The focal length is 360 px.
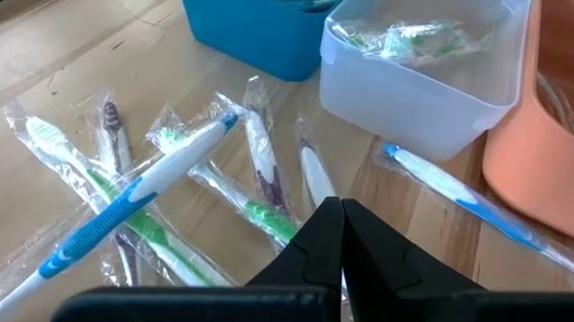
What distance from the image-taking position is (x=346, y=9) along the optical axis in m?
0.25

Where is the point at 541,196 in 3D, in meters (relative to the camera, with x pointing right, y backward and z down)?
(0.154, -0.205, 0.022)

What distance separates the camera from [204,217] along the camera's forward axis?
204 millimetres

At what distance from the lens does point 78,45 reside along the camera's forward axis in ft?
0.92

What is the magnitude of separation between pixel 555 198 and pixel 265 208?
6.72 inches

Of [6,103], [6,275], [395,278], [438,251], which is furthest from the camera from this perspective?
[6,103]

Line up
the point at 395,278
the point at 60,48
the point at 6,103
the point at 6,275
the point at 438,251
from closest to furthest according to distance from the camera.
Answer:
the point at 395,278 < the point at 6,275 < the point at 438,251 < the point at 6,103 < the point at 60,48

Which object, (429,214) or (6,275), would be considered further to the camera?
(429,214)

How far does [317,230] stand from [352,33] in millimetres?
173

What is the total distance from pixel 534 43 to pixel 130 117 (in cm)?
26.8

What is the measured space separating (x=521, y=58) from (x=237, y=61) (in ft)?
0.67

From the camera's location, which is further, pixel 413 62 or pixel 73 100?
pixel 73 100

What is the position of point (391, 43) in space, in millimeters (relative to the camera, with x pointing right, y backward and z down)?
(62, -207, -70)

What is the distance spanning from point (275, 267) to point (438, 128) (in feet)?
0.64

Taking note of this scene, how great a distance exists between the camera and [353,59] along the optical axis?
0.712 ft

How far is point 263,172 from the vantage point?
0.725 feet

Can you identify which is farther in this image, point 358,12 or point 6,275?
point 358,12

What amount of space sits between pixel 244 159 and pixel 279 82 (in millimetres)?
81

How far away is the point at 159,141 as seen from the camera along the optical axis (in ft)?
0.66

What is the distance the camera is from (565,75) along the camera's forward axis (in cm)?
32.1

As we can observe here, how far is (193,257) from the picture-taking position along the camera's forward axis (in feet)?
0.59

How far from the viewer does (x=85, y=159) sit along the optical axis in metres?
0.20

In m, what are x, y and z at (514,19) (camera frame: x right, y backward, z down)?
(0.193, -0.288, -0.121)
